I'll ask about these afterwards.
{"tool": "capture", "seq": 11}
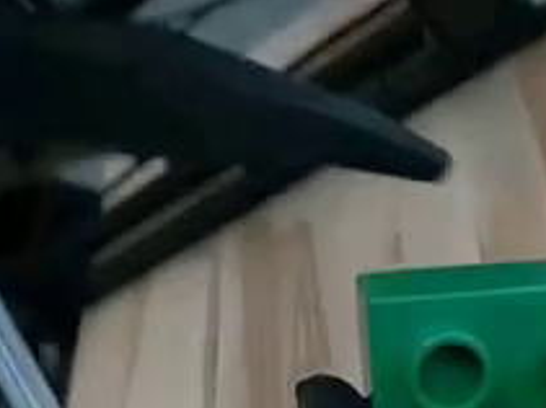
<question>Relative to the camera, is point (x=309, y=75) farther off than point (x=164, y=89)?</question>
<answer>yes</answer>
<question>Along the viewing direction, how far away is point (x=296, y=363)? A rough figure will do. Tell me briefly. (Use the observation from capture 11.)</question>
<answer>About 46 centimetres.</answer>
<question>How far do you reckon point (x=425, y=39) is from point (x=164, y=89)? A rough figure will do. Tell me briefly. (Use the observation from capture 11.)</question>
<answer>The distance is about 39 centimetres.</answer>
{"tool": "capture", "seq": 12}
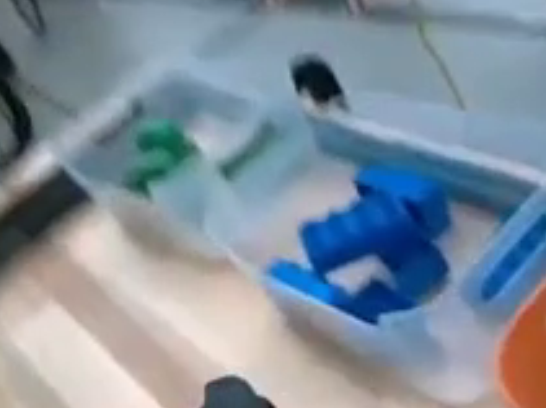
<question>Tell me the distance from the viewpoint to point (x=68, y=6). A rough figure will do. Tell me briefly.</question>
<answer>502 centimetres or so.</answer>
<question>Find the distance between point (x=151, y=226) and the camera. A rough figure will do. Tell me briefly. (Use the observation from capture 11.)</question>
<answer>It's about 62 centimetres away.</answer>
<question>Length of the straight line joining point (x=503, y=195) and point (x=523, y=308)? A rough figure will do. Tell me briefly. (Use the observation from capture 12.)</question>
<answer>approx 17 centimetres</answer>
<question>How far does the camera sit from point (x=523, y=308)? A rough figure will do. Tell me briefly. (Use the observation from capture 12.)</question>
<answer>34 centimetres, roughly.</answer>
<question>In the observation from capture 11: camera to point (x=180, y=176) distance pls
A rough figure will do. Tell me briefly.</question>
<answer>About 62 centimetres.</answer>
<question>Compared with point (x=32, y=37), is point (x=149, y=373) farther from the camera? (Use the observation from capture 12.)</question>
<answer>no</answer>
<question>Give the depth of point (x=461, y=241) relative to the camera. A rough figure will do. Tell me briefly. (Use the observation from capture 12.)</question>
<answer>About 51 centimetres from the camera.</answer>
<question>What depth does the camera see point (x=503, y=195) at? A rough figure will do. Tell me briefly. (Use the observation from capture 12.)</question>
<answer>50 centimetres.</answer>
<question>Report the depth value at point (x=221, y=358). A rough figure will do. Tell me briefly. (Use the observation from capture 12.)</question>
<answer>About 54 centimetres from the camera.</answer>
